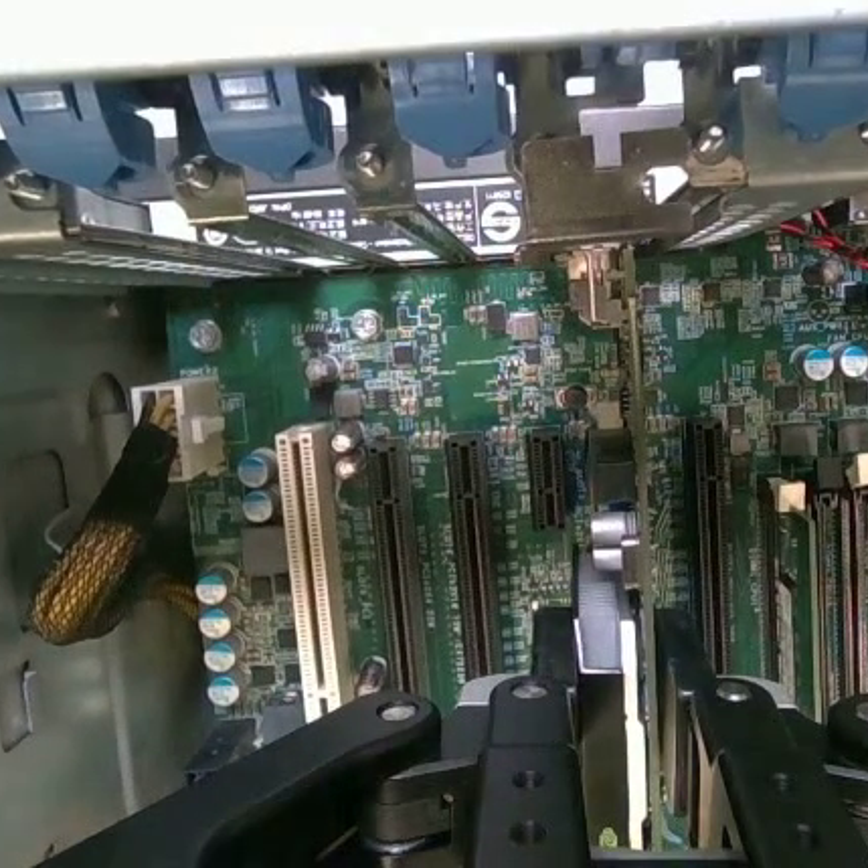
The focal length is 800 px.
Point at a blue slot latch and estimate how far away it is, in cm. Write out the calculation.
Position in the image: (444, 98)
Edges: (395, 116), (507, 105)
Apparent span = sqrt((507 - 395)**2 + (116 - 105)**2) = 113 px
Physical span ~ 1.2 cm
Distance from the camera = focal length * physical span / apparent span = 800 * 1.2 / 113 = 8.5 cm
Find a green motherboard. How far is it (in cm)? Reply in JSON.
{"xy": [858, 332], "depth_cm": 20.8}
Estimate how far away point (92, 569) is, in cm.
14.2
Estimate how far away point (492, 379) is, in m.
0.207
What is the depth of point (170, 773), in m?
0.201
